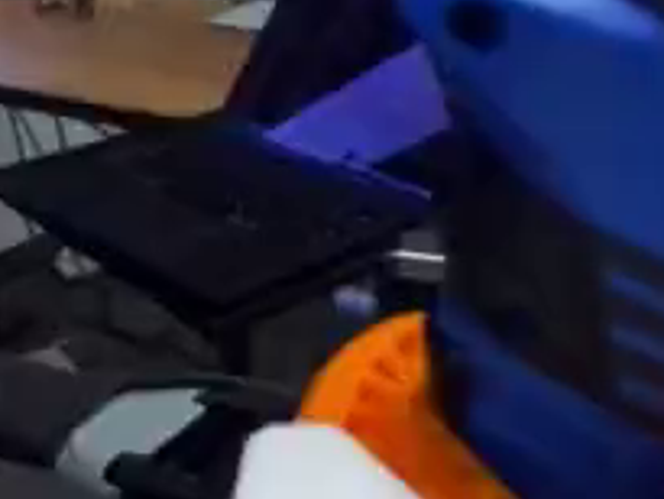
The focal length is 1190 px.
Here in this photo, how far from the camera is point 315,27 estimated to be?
3.735 ft

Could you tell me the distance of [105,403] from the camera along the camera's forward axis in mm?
419

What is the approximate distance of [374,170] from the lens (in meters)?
1.04

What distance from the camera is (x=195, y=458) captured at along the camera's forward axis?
39.3cm

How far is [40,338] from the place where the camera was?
2.37m

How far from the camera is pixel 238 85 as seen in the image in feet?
3.86

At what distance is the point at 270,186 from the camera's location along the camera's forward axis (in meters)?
1.01

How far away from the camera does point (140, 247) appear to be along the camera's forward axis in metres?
0.91
